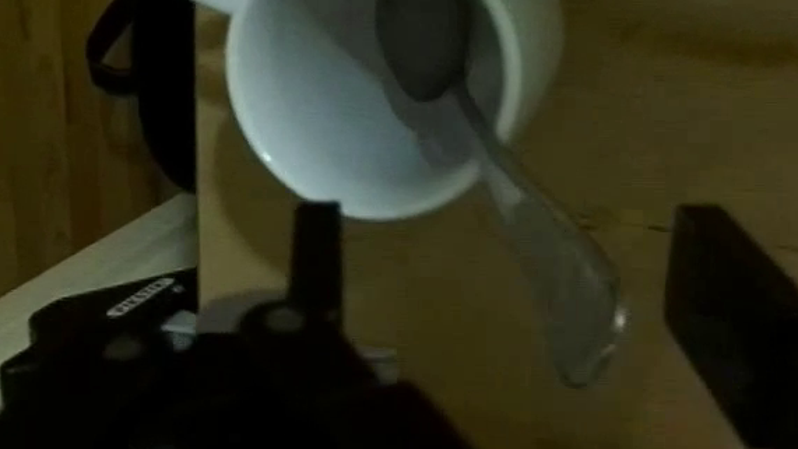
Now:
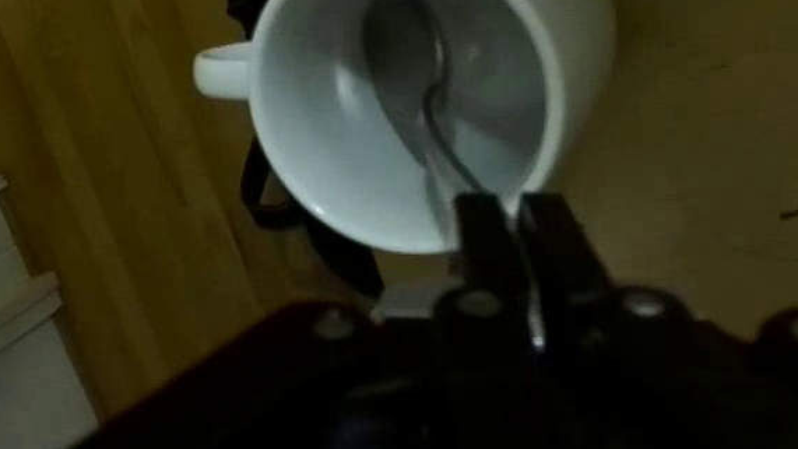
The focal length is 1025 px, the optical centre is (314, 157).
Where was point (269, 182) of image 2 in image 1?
[117, 45]
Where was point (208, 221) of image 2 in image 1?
[44, 61]
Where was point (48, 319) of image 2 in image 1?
out of view
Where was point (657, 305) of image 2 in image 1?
on the gripper
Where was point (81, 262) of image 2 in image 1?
out of view
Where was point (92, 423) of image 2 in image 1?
out of view
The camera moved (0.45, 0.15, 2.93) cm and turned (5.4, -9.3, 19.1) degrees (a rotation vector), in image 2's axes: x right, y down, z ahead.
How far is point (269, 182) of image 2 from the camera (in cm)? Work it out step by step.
In image 1: (117, 45)
Lens distortion: small
Corrected for the turn = (117, 45) rotated by (-5.4, 9.3, -19.1) degrees = (274, 183)
Disparity in x = 274 - 269 = 5 px, too small to triangulate
Depth: about 115.1 cm
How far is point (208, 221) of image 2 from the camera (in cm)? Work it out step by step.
In image 1: (44, 61)
Lens distortion: small
Corrected for the turn = (44, 61) rotated by (-5.4, 9.3, -19.1) degrees = (213, 221)
Disparity in x = 213 - 208 = 5 px, too small to triangulate
Depth: about 156.2 cm
